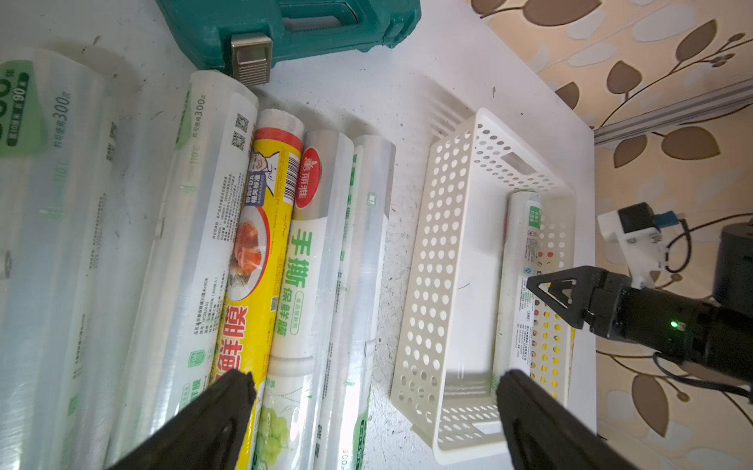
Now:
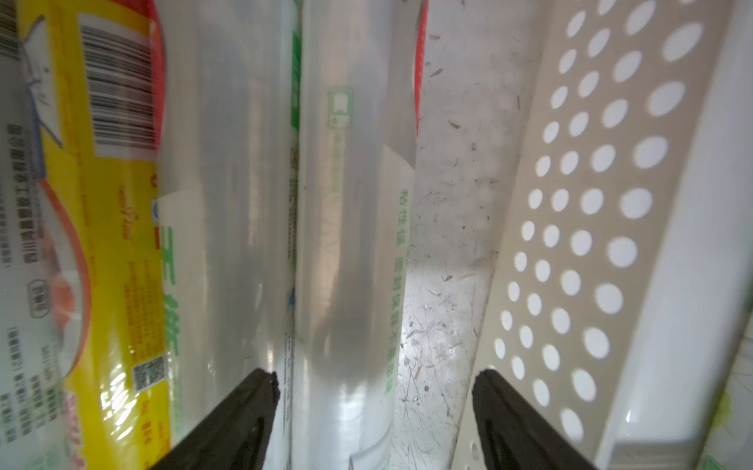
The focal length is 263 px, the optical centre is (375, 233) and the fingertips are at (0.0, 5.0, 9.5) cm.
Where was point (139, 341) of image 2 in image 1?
[276, 285]
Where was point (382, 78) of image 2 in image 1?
[384, 192]
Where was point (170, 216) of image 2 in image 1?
[312, 227]
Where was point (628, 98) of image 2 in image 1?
[451, 197]
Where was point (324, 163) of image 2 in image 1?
[364, 216]
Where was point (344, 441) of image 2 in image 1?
[362, 335]
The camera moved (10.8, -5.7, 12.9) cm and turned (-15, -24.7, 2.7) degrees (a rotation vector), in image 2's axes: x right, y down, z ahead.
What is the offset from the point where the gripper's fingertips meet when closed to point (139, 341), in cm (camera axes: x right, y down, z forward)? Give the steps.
Match in image 1: (276, 285)
Lens distortion: small
Without the rotation = (276, 285) rotated by (15, 24.7, -2.7) degrees = (396, 215)
Disparity in x = 396 − 139 = 257 px
Pixels from centre = 396 − 375 = 21 px
Depth = (focal length × move right − pixels from centre × move ahead) / disparity = (263 × 10.8 − 21 × 12.9) / 257 = (2840.4 − 270.9) / 257 = 2569.5 / 257 = 10.0 cm
Right of the camera ≈ -9.0 cm
Down from the camera ≈ 3.9 cm
From the fingertips = (right, down, depth) − fingertips = (-9.0, 3.9, 10.0) − (0.0, 5.0, 9.5) = (-9.0, -1.1, 0.5) cm
Would the fingertips close on that exact spot? no
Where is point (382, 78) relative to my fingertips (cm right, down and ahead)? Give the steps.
Match in image 1: (384, 192)
Lens distortion: small
Without the rotation = (384, 192) rotated by (15, 24.7, -2.7) degrees = (510, 102)
Disparity in x = 510 − 382 = 128 px
Pixels from centre = 510 − 375 = 135 px
Depth = (focal length × move right − pixels from centre × move ahead) / disparity = (263 × 10.8 − 135 × 12.9) / 128 = (2840.4 − 1741.5) / 128 = 1098.9 / 128 = 8.6 cm
Right of the camera ≈ 0.2 cm
Down from the camera ≈ -4.8 cm
From the fingertips = (right, down, depth) − fingertips = (0.2, -4.8, 8.6) − (0.0, 5.0, 9.5) = (0.2, -9.8, -0.9) cm
Would the fingertips close on that exact spot? no
